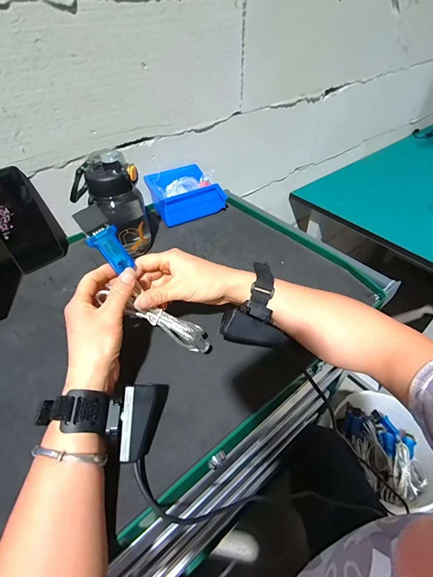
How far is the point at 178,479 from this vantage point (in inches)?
12.20

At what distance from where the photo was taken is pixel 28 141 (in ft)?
1.528

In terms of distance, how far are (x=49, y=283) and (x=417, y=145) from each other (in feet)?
4.667

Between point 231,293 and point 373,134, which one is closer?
point 231,293

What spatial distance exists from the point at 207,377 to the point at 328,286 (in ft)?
0.803

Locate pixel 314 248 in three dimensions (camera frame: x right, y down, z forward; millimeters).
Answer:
(176, -72, 549)

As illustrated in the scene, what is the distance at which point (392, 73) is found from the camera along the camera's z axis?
0.964 metres

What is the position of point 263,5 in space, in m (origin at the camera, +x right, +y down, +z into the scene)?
(0.092, -0.546, 0.588)

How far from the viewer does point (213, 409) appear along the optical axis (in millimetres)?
353

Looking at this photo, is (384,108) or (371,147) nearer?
(384,108)

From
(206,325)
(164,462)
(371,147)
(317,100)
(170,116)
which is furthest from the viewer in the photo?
(371,147)

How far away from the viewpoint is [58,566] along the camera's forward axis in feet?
0.700

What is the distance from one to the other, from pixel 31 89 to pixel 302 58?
60.2 cm

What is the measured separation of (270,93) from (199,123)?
211 millimetres

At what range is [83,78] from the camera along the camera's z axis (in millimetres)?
472

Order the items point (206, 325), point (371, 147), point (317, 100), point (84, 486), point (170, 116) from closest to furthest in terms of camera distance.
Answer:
point (84, 486), point (206, 325), point (170, 116), point (317, 100), point (371, 147)

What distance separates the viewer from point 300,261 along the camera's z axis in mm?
535

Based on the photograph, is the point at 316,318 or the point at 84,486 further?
the point at 316,318

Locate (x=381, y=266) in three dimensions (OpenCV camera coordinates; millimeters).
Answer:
(911, -124, 1681)

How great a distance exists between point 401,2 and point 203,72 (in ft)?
2.245

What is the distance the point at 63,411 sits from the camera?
0.262 m

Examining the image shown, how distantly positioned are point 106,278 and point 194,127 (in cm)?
42.7

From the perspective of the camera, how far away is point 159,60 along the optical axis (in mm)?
523
